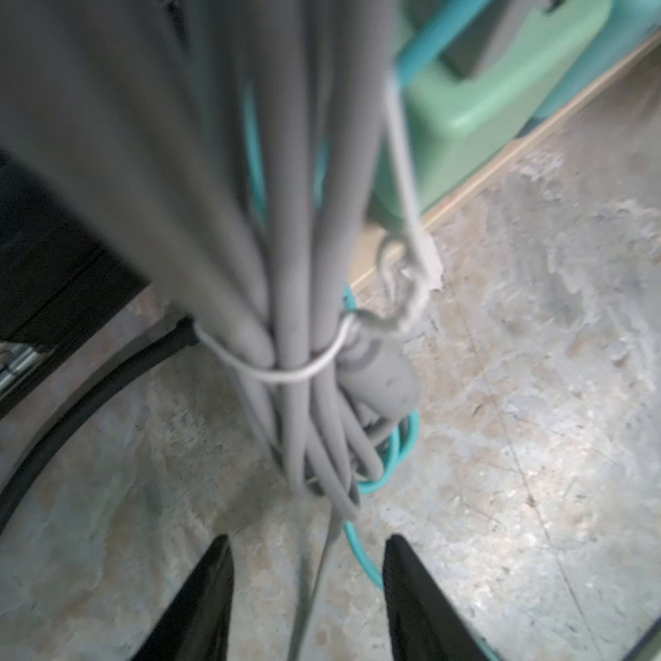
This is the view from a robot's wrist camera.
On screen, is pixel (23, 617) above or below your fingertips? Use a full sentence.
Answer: Pixel (23, 617) appears below the fingertips in the photo.
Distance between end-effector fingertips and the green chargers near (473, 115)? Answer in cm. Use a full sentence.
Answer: The straight-line distance between the gripper tips and the green chargers near (473, 115) is 9.6 cm.
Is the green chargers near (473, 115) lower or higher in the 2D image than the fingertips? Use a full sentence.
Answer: The green chargers near (473, 115) is higher in the 2D image.
